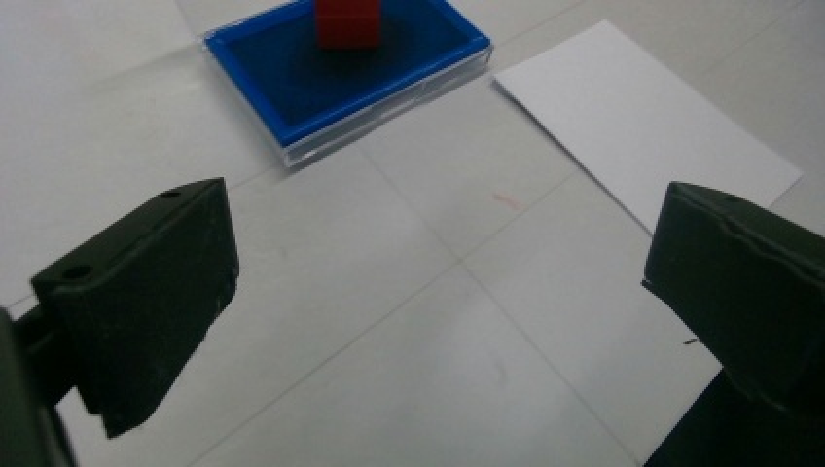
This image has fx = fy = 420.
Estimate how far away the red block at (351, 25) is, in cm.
21.7
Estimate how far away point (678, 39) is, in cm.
28.0
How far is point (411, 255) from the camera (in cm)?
19.1
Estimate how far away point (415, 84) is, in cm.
22.3
